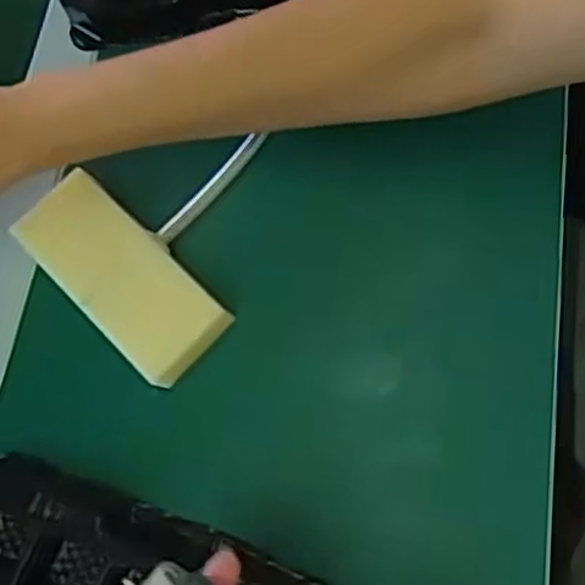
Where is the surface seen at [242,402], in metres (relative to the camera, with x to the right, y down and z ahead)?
(-0.028, 0.064, 0.501)

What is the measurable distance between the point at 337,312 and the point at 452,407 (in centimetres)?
9.2

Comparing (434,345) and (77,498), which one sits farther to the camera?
(434,345)

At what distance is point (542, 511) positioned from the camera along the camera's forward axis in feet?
1.56

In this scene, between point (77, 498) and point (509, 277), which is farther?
point (509, 277)

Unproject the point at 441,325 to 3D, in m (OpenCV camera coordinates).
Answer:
(0.092, 0.021, 0.485)

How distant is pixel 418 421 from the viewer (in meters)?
0.49

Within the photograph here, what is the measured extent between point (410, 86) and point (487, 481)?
0.25 metres

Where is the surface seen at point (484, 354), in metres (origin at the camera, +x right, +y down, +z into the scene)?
(0.118, 0.039, 0.483)

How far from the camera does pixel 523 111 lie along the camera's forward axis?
0.41 metres

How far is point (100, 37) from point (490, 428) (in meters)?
0.34

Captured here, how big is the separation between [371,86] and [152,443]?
9.76 inches

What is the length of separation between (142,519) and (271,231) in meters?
0.16

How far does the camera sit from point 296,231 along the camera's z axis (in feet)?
1.54

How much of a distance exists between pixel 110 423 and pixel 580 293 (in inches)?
13.21

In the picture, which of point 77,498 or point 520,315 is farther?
point 520,315

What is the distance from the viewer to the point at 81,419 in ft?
1.60

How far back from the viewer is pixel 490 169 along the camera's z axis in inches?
17.19

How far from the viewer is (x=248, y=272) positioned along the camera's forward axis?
1.578ft

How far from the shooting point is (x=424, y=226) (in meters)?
0.46

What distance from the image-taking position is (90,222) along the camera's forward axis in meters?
0.44
